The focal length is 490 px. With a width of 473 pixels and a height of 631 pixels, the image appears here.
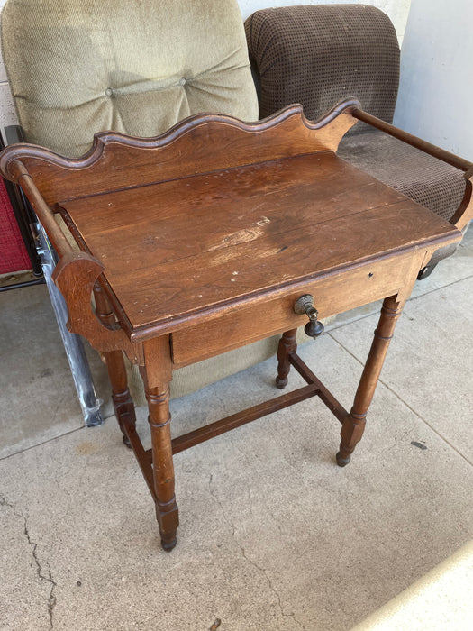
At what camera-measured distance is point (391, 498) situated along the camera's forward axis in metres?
1.42

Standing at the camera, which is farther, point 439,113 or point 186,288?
point 439,113

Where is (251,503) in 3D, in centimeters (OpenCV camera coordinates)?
(4, 53, 139)

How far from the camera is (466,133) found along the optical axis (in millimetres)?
2422

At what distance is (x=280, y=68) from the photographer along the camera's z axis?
6.21 ft

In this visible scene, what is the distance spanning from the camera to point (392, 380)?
5.88 feet

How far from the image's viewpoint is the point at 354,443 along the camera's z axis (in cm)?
143

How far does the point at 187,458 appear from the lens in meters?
1.50

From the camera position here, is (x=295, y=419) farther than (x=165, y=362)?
Yes

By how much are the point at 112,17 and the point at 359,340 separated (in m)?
1.38

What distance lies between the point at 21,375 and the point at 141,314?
1145 millimetres

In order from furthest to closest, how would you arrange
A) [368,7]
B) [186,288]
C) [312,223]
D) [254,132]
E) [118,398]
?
[368,7]
[118,398]
[254,132]
[312,223]
[186,288]

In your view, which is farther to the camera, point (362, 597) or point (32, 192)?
point (362, 597)

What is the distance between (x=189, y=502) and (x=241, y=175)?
35.6 inches

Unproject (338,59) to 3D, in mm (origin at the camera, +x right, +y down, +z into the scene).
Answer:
(421, -1061, 2021)

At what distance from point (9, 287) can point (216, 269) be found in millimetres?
989

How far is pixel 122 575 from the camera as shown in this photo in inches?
47.9

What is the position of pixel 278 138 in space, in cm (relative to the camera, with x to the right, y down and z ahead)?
(11, -44, 123)

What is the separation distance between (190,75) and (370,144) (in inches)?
39.8

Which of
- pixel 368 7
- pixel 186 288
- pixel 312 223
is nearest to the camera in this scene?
pixel 186 288

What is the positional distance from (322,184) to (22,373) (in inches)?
48.5

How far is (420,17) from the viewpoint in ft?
8.01

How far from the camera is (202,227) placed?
98 cm
